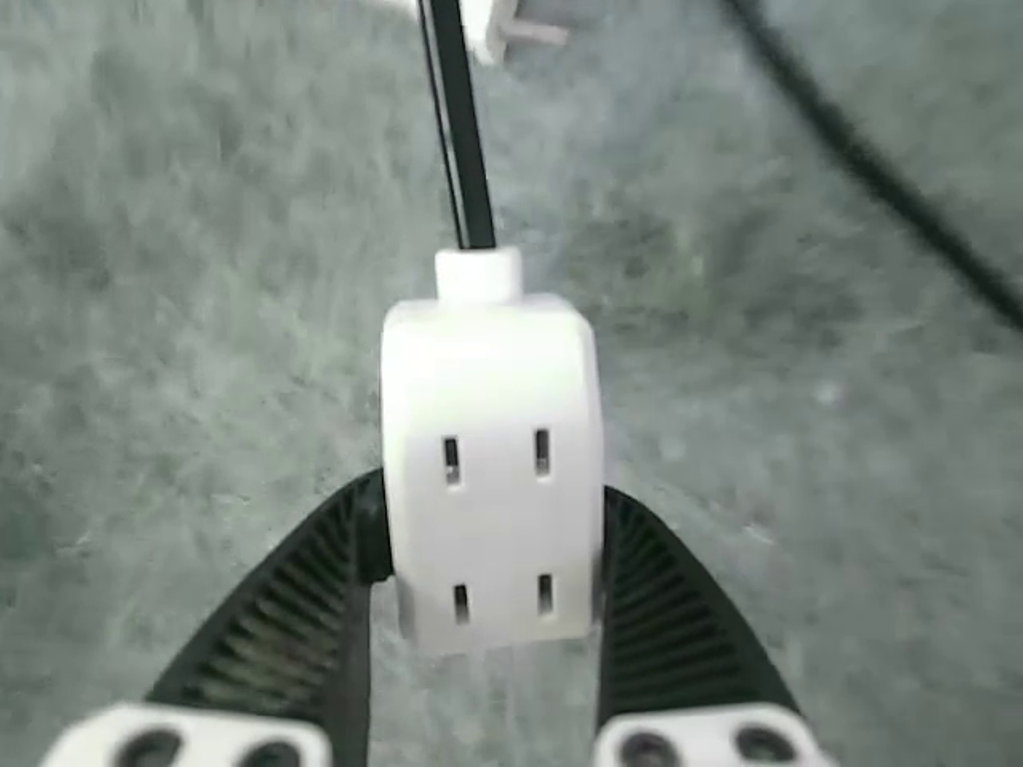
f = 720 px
### Work out how long the plug at (491,424) is.
[A] 0.104 m
[B] 0.062 m
[C] 0.173 m
B

### Is the width of the plug at (491,424) above 0.07 m?
[A] Yes
[B] No
B

### Find the distance between the plug at (491,424) and the camera.
[A] 0.160 m
[B] 0.106 m
B

